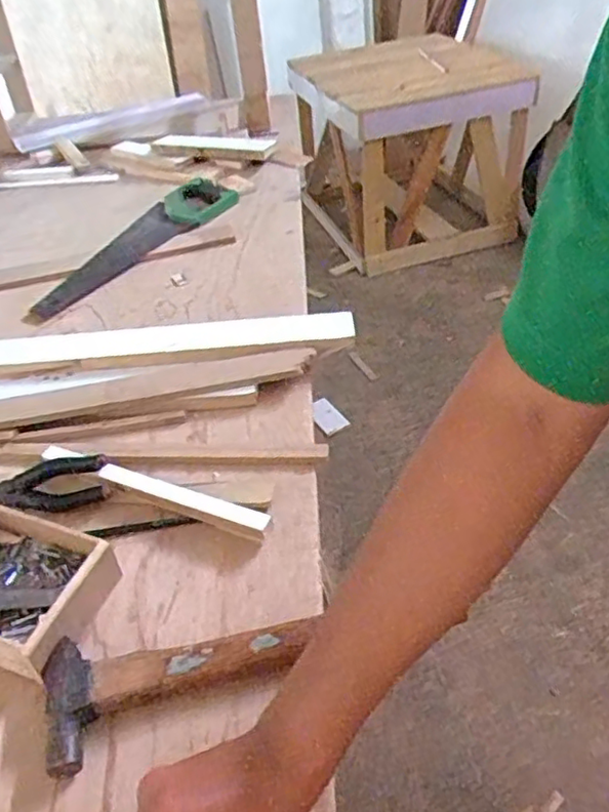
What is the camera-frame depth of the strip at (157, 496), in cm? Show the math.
Opposite edges: (41, 453), (266, 530)
Physical span across the view ≈ 22.1 cm
Span in the image = √((266 - 41)² + (530 - 453)²) = 238 px
Focal length ≈ 650 px
Depth = focal length · physical span / span in the image = 650 · 22.1 / 238 = 60.4 cm
